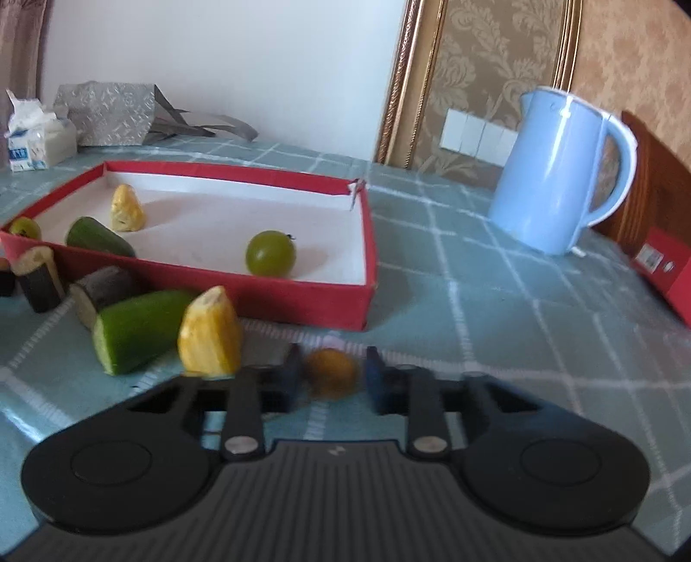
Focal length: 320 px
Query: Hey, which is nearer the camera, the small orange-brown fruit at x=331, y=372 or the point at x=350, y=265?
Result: small orange-brown fruit at x=331, y=372
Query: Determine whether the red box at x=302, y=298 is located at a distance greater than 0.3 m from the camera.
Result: no
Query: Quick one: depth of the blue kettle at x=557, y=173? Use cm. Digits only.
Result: 35.5
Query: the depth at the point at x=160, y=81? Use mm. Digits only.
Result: 681
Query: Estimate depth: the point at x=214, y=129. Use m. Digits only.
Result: 0.578
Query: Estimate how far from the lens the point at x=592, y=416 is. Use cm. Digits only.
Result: 15.9
